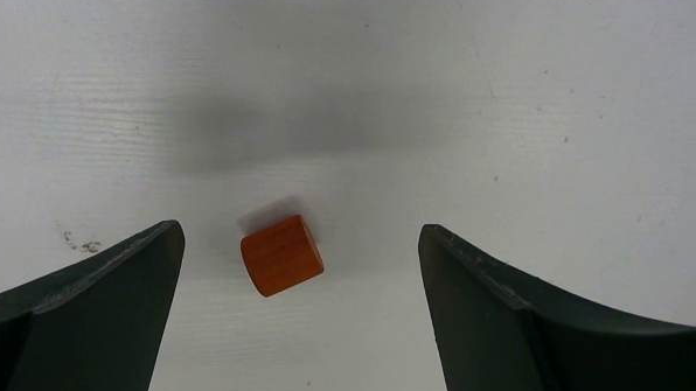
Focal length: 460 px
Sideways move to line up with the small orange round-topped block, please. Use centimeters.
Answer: left by 1.0 centimeters
